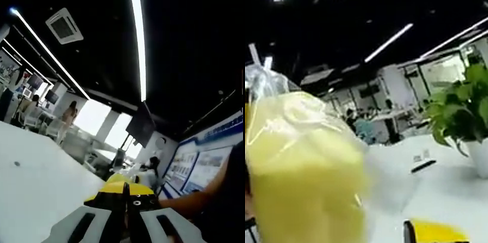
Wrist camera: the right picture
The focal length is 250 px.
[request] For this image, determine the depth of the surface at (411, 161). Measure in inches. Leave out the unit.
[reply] 47.9
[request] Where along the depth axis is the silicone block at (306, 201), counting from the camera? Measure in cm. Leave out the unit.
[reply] 6.8
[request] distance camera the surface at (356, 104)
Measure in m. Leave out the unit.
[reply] 6.344
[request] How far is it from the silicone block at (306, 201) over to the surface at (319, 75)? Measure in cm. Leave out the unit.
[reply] 617.6
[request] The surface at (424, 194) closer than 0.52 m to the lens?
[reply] No
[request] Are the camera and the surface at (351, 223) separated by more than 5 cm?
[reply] Yes
